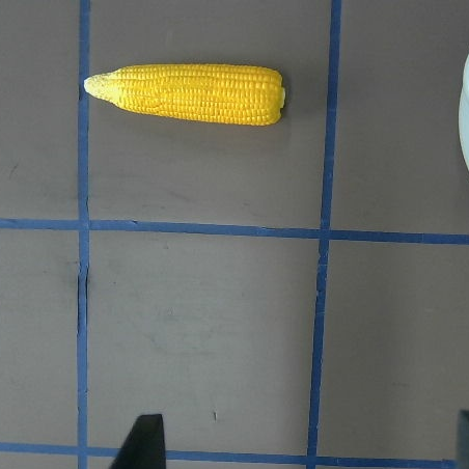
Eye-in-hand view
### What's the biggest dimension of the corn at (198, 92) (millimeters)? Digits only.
183

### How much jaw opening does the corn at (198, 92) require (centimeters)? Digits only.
4.7

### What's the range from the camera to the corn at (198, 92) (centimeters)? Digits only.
42.0

